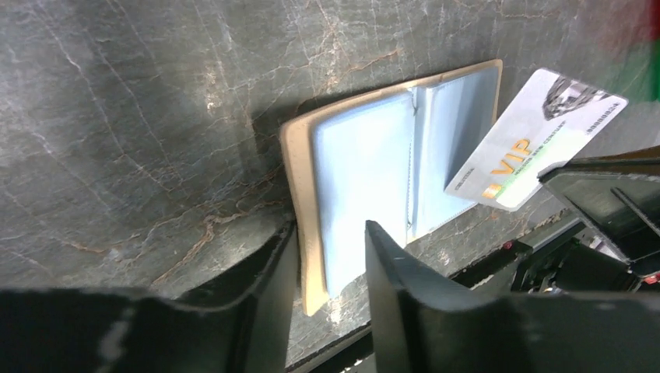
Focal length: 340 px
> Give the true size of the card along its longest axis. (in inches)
3.3
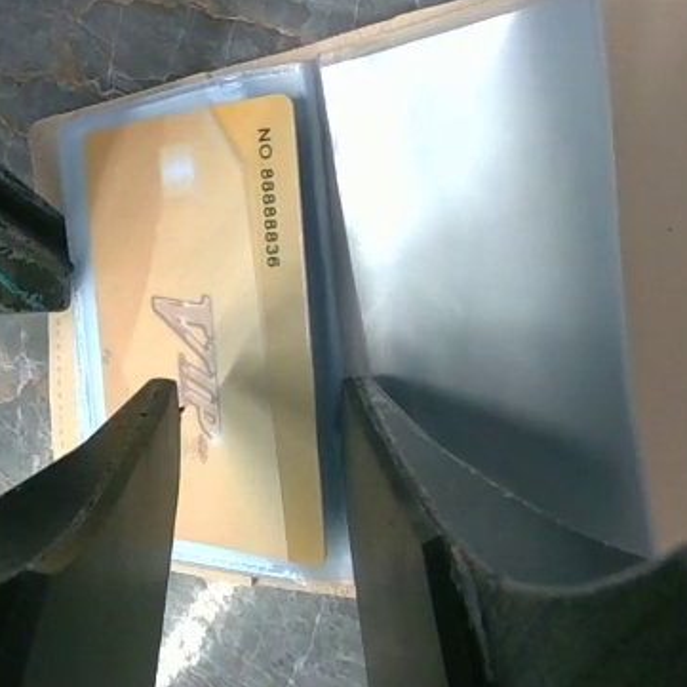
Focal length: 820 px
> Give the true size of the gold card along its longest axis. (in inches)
3.4
